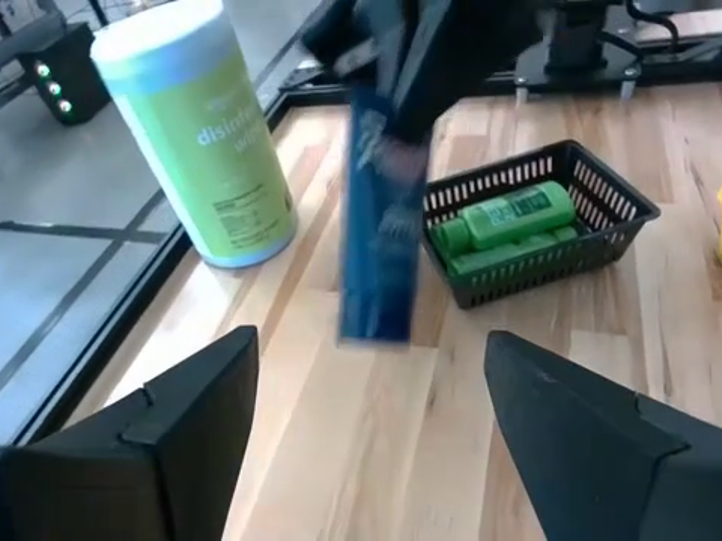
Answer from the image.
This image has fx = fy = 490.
If the photo were mistakenly rotated 180 degrees and then flipped left-to-right, which side of centre would the black basket at pixel (615, 211) be on, right or left?
=> right
In a list sorted by decreasing x-coordinate, would an object exactly at the image centre come after or before the black basket at pixel (615, 211)?
=> after
